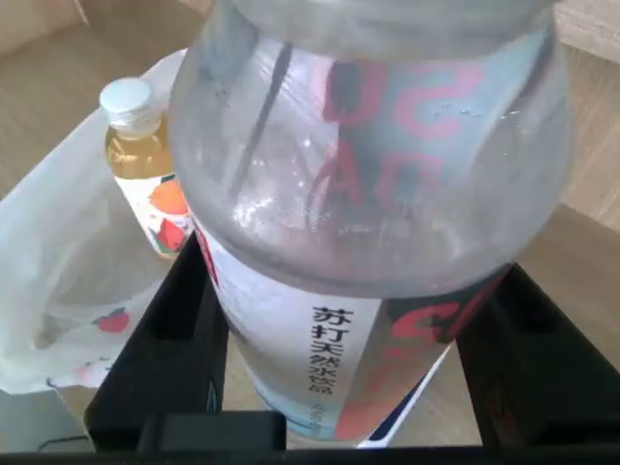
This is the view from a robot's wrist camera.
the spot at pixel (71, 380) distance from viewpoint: 11.7 inches
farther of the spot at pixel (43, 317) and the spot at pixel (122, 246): The spot at pixel (122, 246)
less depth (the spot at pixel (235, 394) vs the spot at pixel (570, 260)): The spot at pixel (235, 394)
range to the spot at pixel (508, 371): 3.1 inches
